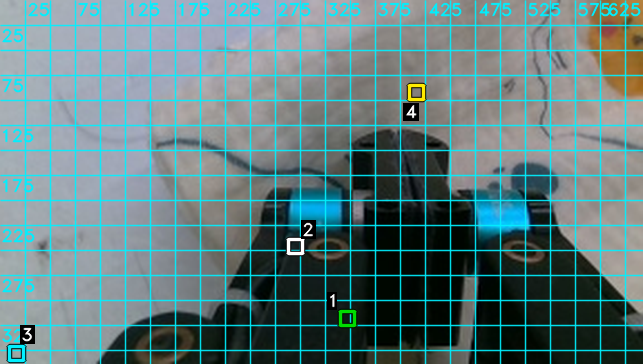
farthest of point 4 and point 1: Point 4
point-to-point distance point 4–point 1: 7.1 centimeters
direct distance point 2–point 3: 8.8 centimeters
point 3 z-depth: 12.0 centimeters
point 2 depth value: 7.2 centimeters
